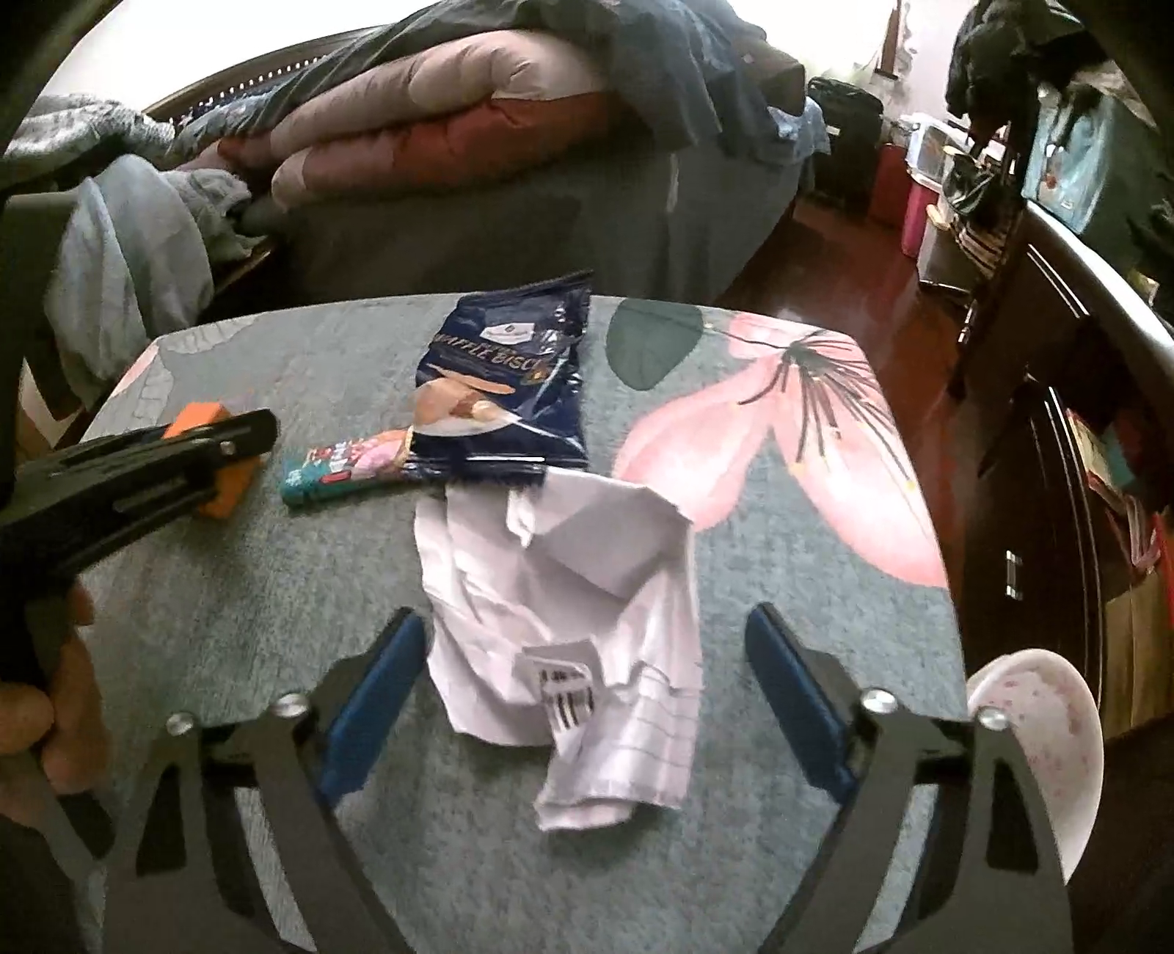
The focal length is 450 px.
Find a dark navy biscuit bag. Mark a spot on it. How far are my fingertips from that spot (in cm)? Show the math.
Where the fingertips would meet: pixel (593, 612), depth ≈ 12.9 cm
Dark navy biscuit bag: pixel (499, 382), depth ≈ 15.5 cm
Forward = object depth − fingertip depth = 15.5 − 12.9 = 2.6 cm
Right of the fingertips ≈ -3.3 cm
Down from the fingertips ≈ -7.4 cm
Total distance = √(forward² + right² + down²) = √(2.6² + (-3.3)² + (-7.4)²) = 8.5 cm
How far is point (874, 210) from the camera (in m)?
1.694
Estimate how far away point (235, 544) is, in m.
0.138
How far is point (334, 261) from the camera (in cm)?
51.9
